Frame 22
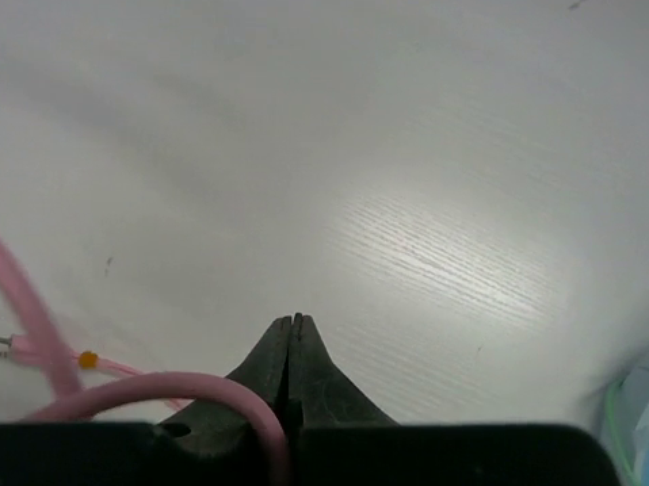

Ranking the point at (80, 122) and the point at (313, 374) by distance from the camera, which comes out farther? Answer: The point at (80, 122) is more distant.
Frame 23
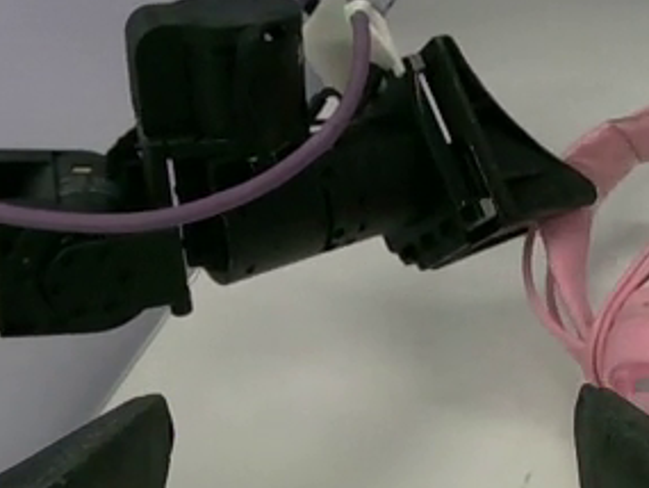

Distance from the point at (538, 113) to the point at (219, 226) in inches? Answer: It comes to 14.2 in.
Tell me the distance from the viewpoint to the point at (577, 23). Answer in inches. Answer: Roughly 27.8 in from the viewpoint.
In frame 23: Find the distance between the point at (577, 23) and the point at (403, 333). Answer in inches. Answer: Looks like 11.6 in.
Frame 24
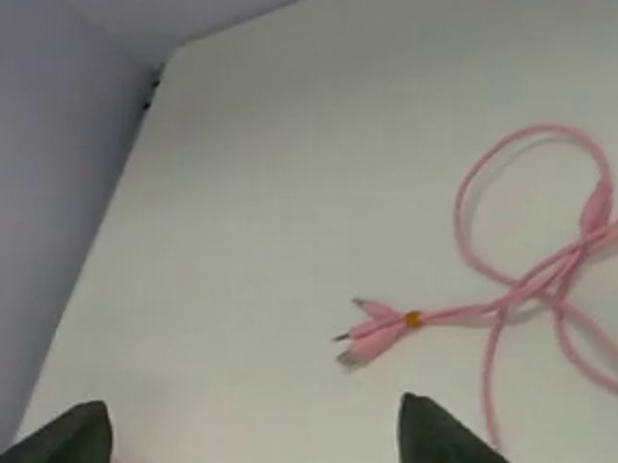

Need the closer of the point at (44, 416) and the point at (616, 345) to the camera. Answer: The point at (616, 345), by the look of it.
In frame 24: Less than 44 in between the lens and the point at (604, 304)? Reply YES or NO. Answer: YES
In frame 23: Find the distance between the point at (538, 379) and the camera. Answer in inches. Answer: Somewhere near 19.9 in.
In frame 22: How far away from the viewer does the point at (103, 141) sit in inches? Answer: Close to 14.1 in.
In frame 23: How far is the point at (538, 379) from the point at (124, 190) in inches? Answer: About 10.4 in, straight-line.
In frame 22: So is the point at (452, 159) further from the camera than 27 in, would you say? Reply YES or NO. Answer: NO
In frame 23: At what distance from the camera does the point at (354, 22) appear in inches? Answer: 15.7 in, roughly.
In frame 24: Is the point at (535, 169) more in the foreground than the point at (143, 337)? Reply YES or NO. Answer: YES
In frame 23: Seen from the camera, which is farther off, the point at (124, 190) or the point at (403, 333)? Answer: Probably the point at (403, 333).
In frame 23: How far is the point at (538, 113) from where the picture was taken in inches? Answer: Roughly 26.2 in.
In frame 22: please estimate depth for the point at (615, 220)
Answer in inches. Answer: Close to 14.6 in.
